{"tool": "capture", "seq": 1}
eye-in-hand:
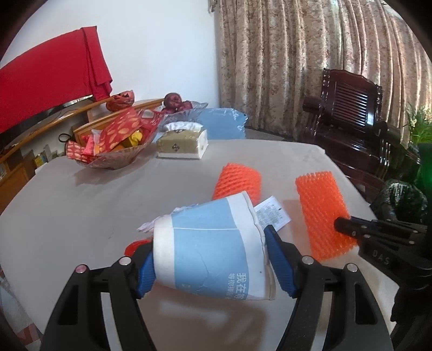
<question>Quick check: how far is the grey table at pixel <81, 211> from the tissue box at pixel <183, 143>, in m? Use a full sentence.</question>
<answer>The tissue box at pixel <183, 143> lies at a distance from the grey table at pixel <81, 211> of about 0.290m.</answer>
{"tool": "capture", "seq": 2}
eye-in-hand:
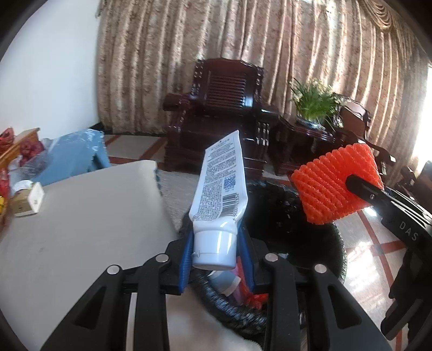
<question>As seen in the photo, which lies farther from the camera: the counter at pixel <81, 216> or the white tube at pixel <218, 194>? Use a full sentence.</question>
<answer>Out of the counter at pixel <81, 216> and the white tube at pixel <218, 194>, the one further from the camera is the counter.</answer>
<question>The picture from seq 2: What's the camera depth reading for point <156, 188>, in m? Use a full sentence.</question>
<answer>Point <156, 188> is at a depth of 0.406m.</answer>
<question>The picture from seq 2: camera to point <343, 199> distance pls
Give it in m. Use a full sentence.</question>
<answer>The camera is separated from point <343, 199> by 0.146m.</answer>
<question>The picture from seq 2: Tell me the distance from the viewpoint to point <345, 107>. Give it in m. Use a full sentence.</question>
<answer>Along the camera's viewing axis, point <345, 107> is 1.398m out.</answer>
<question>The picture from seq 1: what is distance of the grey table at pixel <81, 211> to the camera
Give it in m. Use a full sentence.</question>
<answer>The distance between the lens and the grey table at pixel <81, 211> is 0.263m.</answer>
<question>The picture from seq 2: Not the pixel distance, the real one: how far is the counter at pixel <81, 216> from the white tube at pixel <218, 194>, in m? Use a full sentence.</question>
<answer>From the counter at pixel <81, 216> to the white tube at pixel <218, 194> it is 0.352m.</answer>
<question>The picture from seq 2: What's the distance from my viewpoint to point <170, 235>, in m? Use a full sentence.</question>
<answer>From the lens, point <170, 235> is about 0.290m away.</answer>
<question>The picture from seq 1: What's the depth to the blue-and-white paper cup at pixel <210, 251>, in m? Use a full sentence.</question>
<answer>The camera is separated from the blue-and-white paper cup at pixel <210, 251> by 0.095m.</answer>
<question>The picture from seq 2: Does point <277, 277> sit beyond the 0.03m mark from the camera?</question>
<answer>Yes</answer>
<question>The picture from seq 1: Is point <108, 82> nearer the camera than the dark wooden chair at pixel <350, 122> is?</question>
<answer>Yes</answer>
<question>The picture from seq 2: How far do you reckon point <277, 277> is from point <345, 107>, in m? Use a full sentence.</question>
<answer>Going straight from point <277, 277> to point <345, 107> covers 2.276m.</answer>
